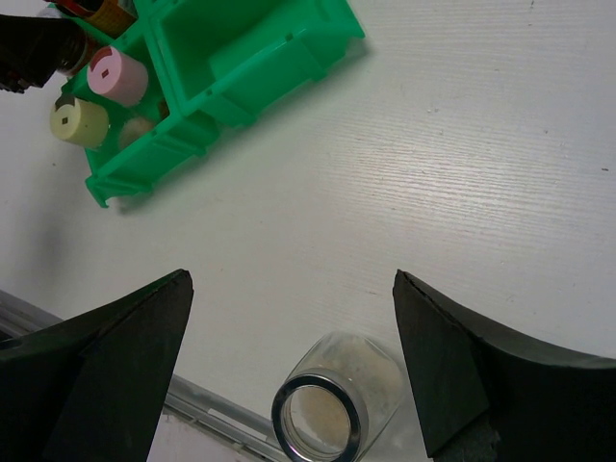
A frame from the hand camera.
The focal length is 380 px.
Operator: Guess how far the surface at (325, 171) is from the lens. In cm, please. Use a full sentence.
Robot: Relative to the camera, the surface at (325, 171) sits at a depth of 38.0 centimeters.
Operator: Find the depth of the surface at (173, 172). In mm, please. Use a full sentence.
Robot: Along the camera's viewing axis, the surface at (173, 172) is 458 millimeters out.
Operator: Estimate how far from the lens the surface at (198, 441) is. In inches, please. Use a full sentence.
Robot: From where the picture was taken, the surface at (198, 441) is about 16.2 inches away.
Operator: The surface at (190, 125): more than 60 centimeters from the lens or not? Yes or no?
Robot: no
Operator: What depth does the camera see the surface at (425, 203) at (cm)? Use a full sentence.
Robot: The camera sees the surface at (425, 203) at a depth of 34.0 centimeters.
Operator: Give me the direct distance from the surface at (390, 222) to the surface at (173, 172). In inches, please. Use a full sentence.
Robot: The surface at (390, 222) and the surface at (173, 172) are 10.6 inches apart.
